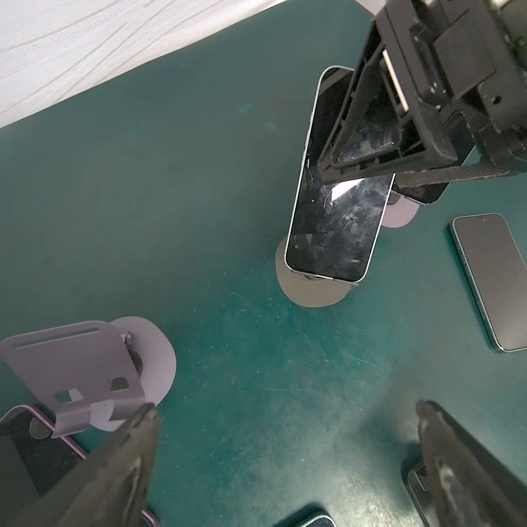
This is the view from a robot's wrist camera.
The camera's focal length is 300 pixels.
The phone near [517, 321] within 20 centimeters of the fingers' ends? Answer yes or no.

no

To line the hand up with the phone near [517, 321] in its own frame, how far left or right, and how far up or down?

right 24.6 centimeters, down 11.5 centimeters

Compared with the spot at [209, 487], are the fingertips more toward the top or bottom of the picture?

top

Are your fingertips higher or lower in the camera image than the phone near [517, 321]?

lower

